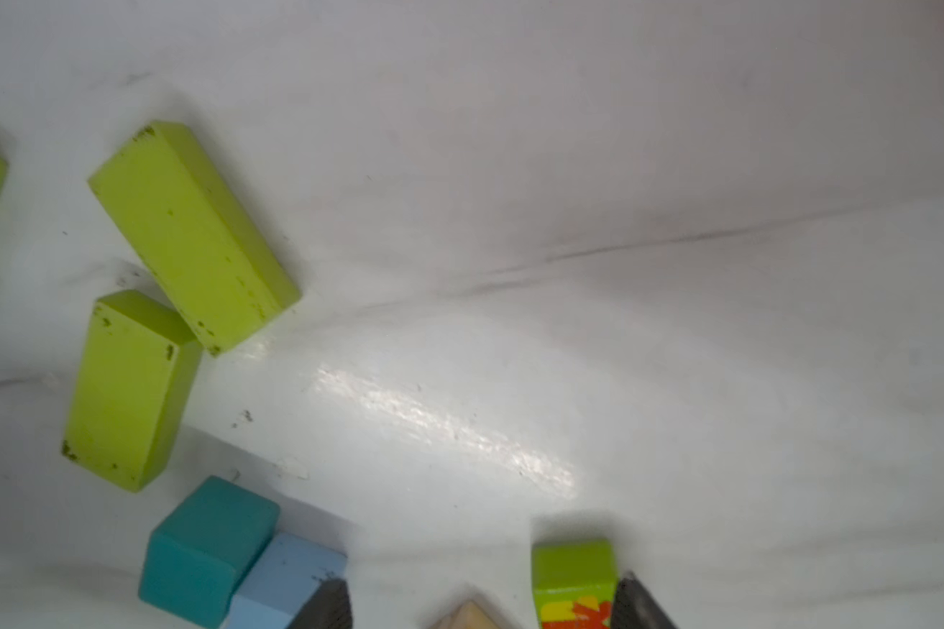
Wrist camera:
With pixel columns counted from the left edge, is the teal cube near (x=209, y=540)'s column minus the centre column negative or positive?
Negative
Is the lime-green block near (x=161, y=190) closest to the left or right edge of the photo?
Left
